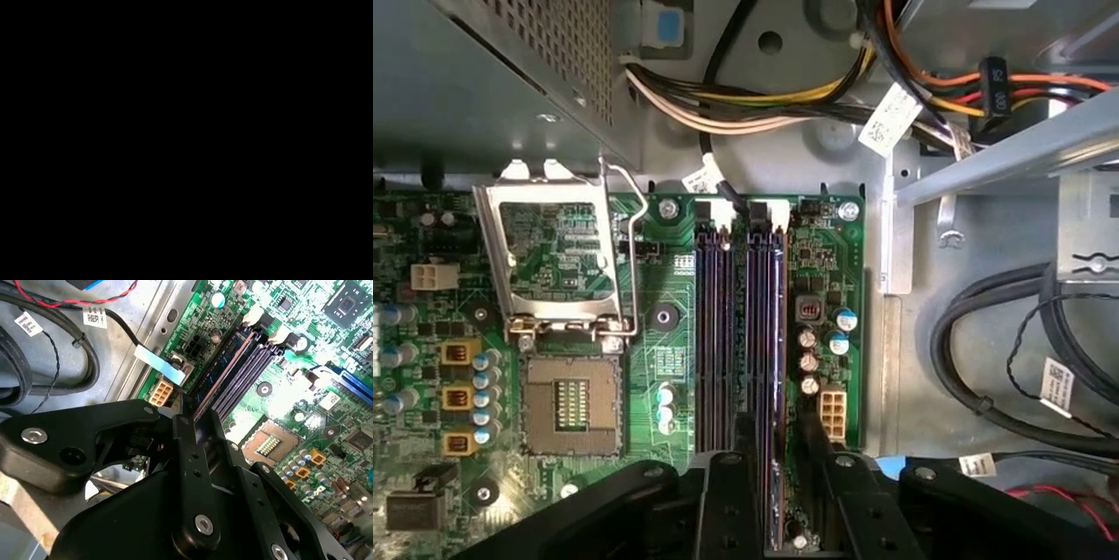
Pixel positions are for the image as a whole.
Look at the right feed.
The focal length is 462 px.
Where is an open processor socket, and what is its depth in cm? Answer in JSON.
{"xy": [570, 401], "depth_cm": 18.8}
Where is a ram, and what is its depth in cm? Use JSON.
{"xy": [776, 350], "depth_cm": 17.2}
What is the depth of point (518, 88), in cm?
9.7
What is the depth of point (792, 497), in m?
0.178
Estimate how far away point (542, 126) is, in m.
0.123
